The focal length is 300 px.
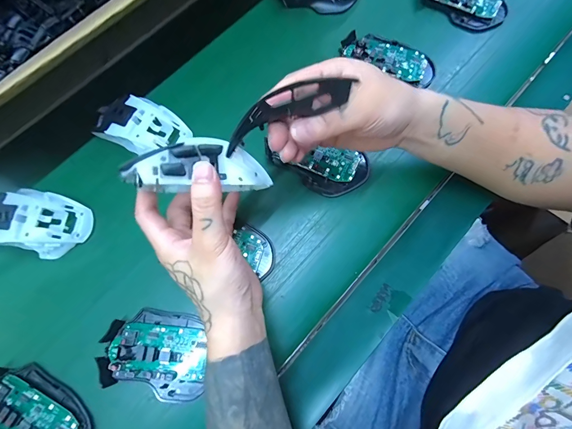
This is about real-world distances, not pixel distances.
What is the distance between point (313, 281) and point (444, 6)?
0.398m

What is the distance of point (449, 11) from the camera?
0.397 metres

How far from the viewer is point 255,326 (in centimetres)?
23.2

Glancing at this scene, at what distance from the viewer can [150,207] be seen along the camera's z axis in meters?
0.243

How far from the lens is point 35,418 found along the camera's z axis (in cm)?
26.3

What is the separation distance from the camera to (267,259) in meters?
0.309

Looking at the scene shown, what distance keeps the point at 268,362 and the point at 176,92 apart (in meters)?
0.380

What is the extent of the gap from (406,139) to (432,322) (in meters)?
0.272

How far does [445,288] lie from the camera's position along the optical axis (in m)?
0.425

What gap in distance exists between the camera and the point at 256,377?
0.223 m

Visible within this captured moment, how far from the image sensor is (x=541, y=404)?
0.736 feet

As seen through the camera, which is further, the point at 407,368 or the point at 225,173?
the point at 407,368

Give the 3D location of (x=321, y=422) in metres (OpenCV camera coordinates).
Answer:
(0.048, 0.284, 0.401)

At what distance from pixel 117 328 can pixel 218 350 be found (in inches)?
5.27

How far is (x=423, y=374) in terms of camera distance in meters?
0.368

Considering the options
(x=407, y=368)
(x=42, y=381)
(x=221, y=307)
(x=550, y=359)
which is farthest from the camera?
(x=407, y=368)

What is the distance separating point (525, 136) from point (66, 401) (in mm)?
479

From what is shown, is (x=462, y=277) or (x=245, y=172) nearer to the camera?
(x=245, y=172)

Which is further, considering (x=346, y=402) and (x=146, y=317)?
(x=346, y=402)

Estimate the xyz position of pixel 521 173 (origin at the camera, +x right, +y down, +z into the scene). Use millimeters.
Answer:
(219, -37, 279)

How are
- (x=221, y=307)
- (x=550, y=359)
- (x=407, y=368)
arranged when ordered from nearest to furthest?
(x=221, y=307) < (x=550, y=359) < (x=407, y=368)

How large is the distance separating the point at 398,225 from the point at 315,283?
114 millimetres

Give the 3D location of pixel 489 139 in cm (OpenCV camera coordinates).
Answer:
(17.9, -6.6, 26.5)
